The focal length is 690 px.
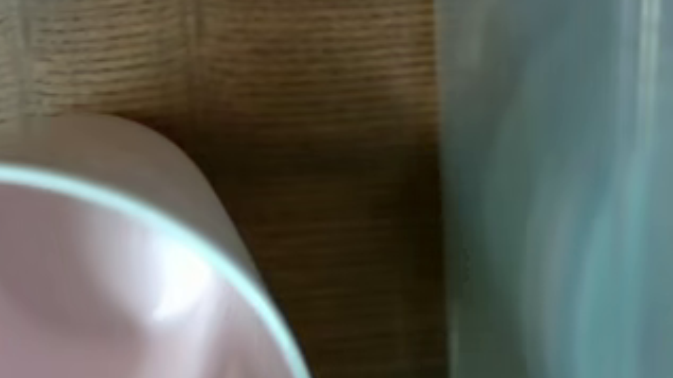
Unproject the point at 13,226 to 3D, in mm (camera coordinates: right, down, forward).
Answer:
(-70, 8, 143)

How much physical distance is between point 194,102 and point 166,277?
4.0 cm

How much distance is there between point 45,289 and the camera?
14.7 centimetres

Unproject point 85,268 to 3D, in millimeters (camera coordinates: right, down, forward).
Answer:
(-57, 18, 151)

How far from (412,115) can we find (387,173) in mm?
14

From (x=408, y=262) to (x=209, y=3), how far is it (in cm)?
7.7

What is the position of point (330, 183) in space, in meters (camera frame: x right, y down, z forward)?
(-0.002, -0.001, 0.162)

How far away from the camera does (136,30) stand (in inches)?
5.73

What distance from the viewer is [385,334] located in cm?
17.6

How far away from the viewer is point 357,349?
17.5 centimetres

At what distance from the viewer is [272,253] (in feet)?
0.539

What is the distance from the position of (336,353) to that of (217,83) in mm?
74

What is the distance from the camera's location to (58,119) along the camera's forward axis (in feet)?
0.465

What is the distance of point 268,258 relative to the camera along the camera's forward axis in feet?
0.539

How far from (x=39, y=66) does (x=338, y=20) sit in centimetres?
6.6

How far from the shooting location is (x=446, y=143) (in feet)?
0.538

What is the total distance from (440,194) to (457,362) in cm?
4.6

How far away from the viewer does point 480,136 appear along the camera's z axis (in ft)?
0.540
